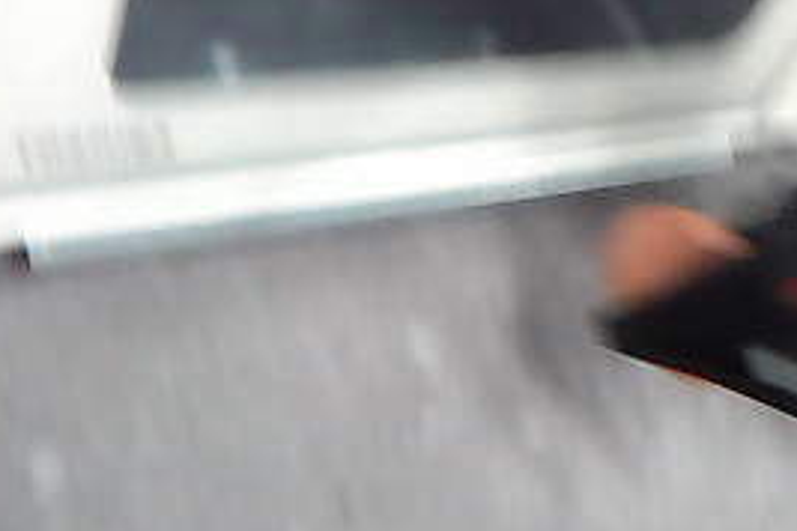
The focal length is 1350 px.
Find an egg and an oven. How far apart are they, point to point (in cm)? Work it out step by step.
Egg: at (676, 261), depth ≈ 38.9 cm
Oven: at (1, 37), depth ≈ 30.7 cm
Difference in the image plane ≈ 16.5 cm
Depth difference = 38.9 - 30.7 = 8.2 cm
Straight-line distance = √(difference in the image plane² + depth difference²) = √(16.5² + 8.2²) = 18.4 cm
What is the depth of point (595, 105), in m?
0.457
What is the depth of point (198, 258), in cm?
41.9
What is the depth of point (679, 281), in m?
0.385
